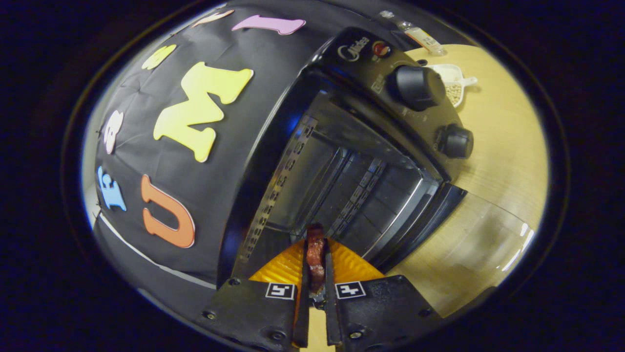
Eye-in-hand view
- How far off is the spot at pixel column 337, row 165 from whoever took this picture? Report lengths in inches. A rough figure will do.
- The spot at pixel column 337, row 165 sits about 11 in away.
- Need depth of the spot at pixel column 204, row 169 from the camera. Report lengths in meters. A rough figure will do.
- Roughly 0.40 m.
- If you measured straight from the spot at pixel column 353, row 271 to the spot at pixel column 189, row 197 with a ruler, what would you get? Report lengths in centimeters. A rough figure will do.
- About 56 cm apart.
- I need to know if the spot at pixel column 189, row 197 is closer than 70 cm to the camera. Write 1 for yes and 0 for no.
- 1
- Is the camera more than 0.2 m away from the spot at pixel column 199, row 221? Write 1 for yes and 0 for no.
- 1
